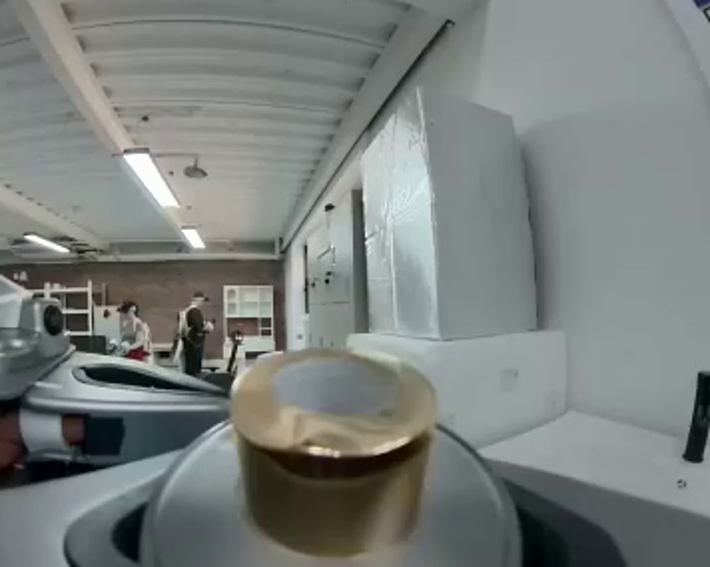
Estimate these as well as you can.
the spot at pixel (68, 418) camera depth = 10 centimeters
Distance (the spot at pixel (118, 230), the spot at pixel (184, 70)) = 363 centimeters
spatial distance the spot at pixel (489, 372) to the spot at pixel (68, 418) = 71 centimeters
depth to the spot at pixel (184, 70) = 153 centimeters
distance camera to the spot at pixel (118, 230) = 397 centimeters
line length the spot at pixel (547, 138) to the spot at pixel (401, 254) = 59 centimeters
